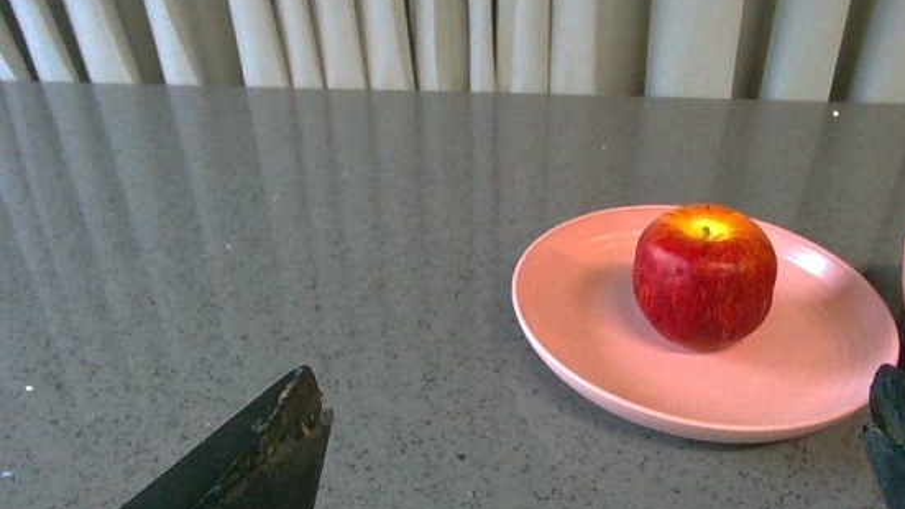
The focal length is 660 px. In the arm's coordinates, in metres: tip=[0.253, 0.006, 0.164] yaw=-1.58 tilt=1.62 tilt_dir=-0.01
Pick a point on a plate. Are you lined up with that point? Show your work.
Plate: pixel (797, 376)
Spot straight below the gripper: below the picture
Offset right in the picture ≈ 0.129 m
Offset up in the picture ≈ 0.172 m
Picture right, in the arm's axes = (cos(yaw), sin(yaw)) = (cos(-1.58), sin(-1.58)) = (-0.009, -1.000)
Picture up, in the arm's axes = (-sin(yaw), cos(yaw)) = (1.000, -0.009)
Move = offset right * picture right + offset up * picture up = 0.129 * (-0.009, -1.000) + 0.172 * (1.000, -0.009) = (0.171, -0.131) m
New position = tip + move = (0.253, 0.006) + (0.171, -0.131) = (0.424, -0.125) m
Length of the move = sqrt(0.171^2 + (-0.131)^2) = 0.215 m
Lined up (within 0.02 m)? 0.215 >= 0.02, so no
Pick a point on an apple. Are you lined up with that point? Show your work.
Apple: pixel (707, 261)
Spot straight below the gripper: below the picture
Offset right in the picture ≈ 0.078 m
Offset up in the picture ≈ 0.184 m
Picture right, in the arm's axes = (cos(yaw), sin(yaw)) = (cos(-1.58), sin(-1.58)) = (-0.009, -1.000)
Picture up, in the arm's axes = (-sin(yaw), cos(yaw)) = (1.000, -0.009)
Move = offset right * picture right + offset up * picture up = 0.078 * (-0.009, -1.000) + 0.184 * (1.000, -0.009) = (0.183, -0.080) m
New position = tip + move = (0.253, 0.006) + (0.183, -0.080) = (0.436, -0.074) m
Length of the move = sqrt(0.183^2 + (-0.080)^2) = 0.200 m
Lined up (within 0.02 m)? 0.200 >= 0.02, so no
